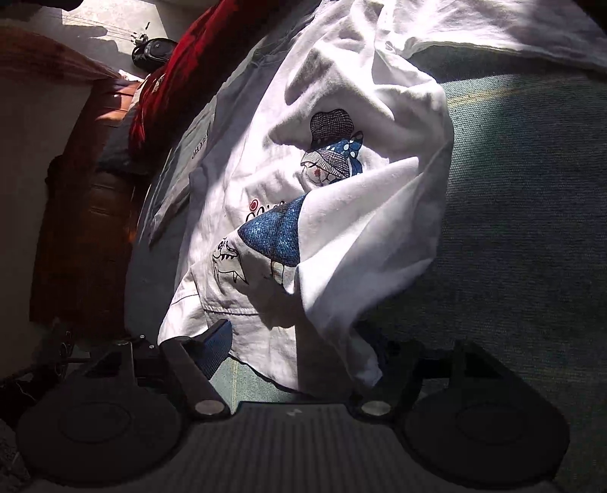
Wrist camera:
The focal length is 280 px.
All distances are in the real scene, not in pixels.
the spot at (106,73) → the spot at (219,138) length: 162.1 centimetres.
the spot at (214,64) ↔ the spot at (445,326) distance: 75.6 centimetres.
the spot at (422,257)–the spot at (68,261) distance: 151.9 centimetres.
more distant of the spot at (214,64) / the spot at (106,73): The spot at (106,73).
camera-nearest of the spot at (422,257) and the spot at (68,261): The spot at (422,257).
the spot at (445,326) distance from lens: 12.4 centimetres.
